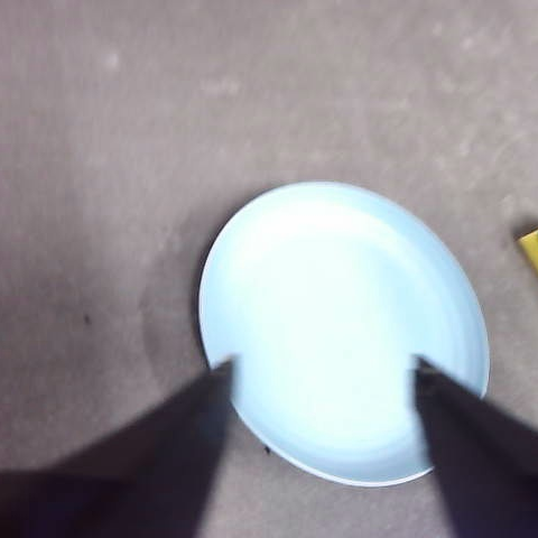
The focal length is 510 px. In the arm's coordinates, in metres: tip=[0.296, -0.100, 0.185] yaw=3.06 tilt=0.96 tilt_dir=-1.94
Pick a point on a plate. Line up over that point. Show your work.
Plate: pixel (339, 330)
Where the gripper would land: (204, 478)
Offset right in the picture ≈ 0.077 m
Offset up in the picture ≈ 0.095 m
Picture right, in the arm's axes = (cos(yaw), sin(yaw)) = (cos(3.06), sin(3.06)) = (-0.997, 0.082)
Picture up, in the arm's axes = (-sin(yaw), cos(yaw)) = (-0.082, -0.997)
Move = offset right · picture right + offset up · picture up = 0.077 · (-0.997, 0.082) + 0.095 · (-0.082, -0.997) = (-0.085, -0.088) m
Goal = tip + move = (0.296, -0.100) + (-0.085, -0.088) = (0.211, -0.188) m
Length of the move = √((-0.085)² + (-0.088)²) = 0.122 m
Already lined up (within 0.02 m)? 0.122 ≥ 0.02, so no
